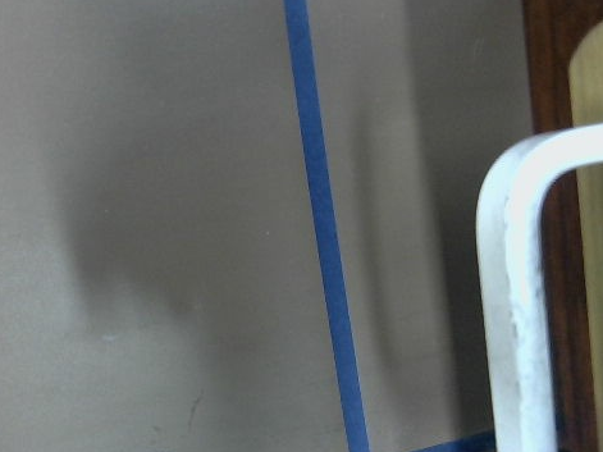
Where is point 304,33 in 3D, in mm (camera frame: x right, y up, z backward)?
(1, 83, -262)

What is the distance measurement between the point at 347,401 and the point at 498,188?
0.165 metres

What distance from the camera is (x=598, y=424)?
0.530 ft

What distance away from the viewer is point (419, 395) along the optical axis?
282mm

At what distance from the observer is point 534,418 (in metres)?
0.132

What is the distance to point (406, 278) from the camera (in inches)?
10.96

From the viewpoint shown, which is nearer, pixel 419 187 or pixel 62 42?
pixel 62 42

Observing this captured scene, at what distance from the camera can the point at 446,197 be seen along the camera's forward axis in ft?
0.923

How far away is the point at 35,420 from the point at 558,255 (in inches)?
8.31

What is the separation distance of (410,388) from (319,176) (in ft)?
0.363

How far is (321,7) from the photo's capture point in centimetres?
26.4

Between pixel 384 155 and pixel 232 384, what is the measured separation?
4.89 inches

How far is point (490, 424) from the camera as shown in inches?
11.51

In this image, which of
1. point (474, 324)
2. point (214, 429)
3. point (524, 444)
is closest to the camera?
point (524, 444)

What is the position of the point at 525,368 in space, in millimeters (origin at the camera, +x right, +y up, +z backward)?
(50, -32, -132)

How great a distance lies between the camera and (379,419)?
0.913ft

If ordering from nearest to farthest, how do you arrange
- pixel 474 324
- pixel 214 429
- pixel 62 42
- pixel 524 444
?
pixel 524 444, pixel 62 42, pixel 214 429, pixel 474 324

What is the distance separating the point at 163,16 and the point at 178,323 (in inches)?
5.05

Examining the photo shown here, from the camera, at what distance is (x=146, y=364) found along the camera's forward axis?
0.252 metres

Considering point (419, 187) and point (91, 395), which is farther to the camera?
point (419, 187)

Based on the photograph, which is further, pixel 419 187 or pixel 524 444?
pixel 419 187

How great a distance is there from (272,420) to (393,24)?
0.187 meters

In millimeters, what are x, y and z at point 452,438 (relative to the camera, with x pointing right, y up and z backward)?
(74, -105, -288)
